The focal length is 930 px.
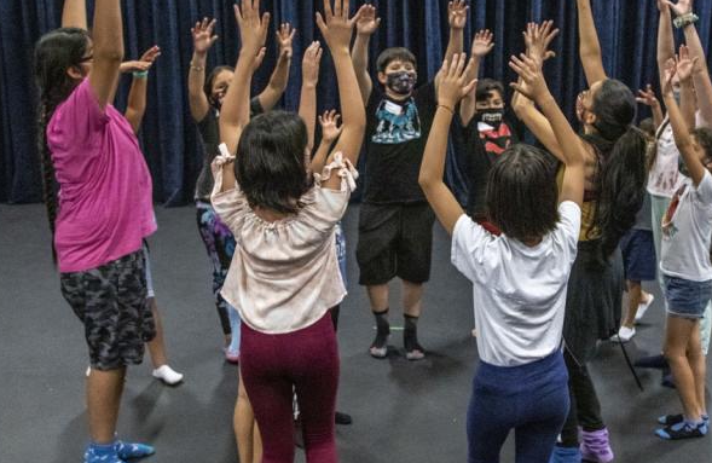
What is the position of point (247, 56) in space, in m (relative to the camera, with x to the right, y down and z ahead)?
(-0.27, -0.44, 2.37)

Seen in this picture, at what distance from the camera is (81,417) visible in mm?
3502

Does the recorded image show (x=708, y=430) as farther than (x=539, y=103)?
Yes

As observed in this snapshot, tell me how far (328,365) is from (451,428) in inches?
47.3

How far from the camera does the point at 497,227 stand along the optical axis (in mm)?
2251

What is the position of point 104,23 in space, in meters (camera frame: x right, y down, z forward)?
(-0.61, -0.50, 2.29)

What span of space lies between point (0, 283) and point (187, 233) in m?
1.42

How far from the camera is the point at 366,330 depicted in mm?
4398

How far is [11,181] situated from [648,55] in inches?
202

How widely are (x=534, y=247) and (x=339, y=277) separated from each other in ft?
1.69

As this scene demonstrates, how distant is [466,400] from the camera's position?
11.8 ft

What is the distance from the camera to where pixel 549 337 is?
7.15 ft

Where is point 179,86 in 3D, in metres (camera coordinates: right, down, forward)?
(-1.37, -1.12, 7.29)

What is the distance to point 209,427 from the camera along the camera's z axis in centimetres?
338

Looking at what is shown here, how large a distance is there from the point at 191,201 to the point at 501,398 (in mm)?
5550

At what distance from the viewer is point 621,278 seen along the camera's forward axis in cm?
288

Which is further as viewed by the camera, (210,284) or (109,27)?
(210,284)

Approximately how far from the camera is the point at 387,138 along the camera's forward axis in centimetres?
381

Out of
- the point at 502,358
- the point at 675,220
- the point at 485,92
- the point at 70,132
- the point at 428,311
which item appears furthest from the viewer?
the point at 428,311

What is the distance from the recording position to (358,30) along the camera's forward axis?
312 cm

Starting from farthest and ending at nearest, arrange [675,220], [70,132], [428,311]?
[428,311], [675,220], [70,132]

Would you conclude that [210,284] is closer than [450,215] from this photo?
No

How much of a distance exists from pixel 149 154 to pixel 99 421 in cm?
480
